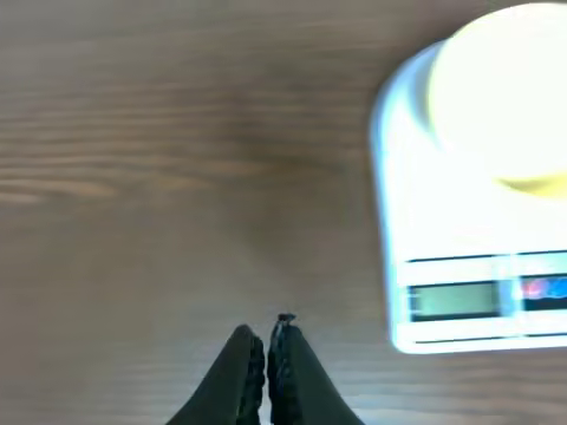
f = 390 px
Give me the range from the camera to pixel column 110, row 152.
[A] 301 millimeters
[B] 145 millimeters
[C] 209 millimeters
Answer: [A] 301 millimeters
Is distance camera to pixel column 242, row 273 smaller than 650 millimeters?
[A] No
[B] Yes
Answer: [B] Yes
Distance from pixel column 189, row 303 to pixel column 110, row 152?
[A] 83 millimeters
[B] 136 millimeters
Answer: [B] 136 millimeters
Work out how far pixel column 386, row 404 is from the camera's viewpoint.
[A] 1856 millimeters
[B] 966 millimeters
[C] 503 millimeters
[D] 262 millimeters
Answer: [D] 262 millimeters
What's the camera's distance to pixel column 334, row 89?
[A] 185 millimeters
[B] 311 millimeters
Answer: [B] 311 millimeters
